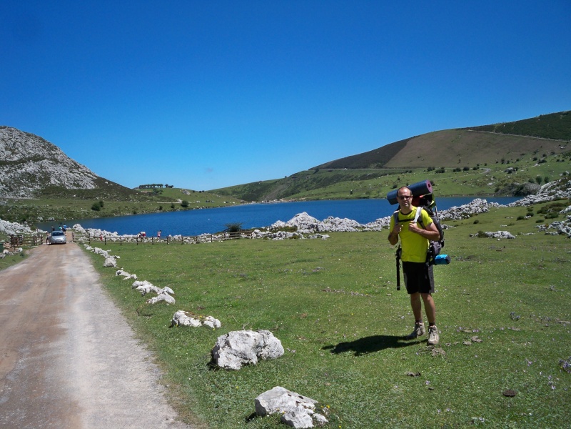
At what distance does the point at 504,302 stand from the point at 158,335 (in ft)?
41.8

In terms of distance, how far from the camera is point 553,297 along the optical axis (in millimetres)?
14023

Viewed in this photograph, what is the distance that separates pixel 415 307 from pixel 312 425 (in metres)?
5.08

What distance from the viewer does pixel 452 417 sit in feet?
20.7

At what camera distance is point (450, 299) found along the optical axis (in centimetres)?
1459

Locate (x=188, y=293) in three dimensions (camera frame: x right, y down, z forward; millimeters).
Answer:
(-5354, 4366, 19734)

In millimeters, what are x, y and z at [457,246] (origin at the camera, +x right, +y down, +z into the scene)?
(15640, 2882, 32344)

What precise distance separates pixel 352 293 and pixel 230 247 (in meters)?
32.1

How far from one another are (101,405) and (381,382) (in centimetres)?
610

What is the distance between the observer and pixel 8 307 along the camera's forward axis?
17.4 meters

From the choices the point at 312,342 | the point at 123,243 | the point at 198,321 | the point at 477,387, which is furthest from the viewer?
the point at 123,243

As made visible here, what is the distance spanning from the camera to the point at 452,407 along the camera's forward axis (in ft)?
21.7

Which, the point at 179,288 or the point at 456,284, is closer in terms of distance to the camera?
the point at 456,284

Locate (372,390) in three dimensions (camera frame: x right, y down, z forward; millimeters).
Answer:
(1834, 3706, 7539)

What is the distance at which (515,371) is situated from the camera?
25.3ft

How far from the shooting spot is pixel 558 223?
37.2m

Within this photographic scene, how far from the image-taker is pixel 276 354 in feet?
31.9

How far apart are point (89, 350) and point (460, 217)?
69334 millimetres

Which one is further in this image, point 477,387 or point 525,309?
point 525,309

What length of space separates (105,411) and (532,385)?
871 centimetres

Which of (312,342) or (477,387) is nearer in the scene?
(477,387)

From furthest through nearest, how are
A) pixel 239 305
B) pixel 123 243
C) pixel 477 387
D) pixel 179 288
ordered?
pixel 123 243 → pixel 179 288 → pixel 239 305 → pixel 477 387

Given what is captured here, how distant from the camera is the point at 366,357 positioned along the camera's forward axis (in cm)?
930
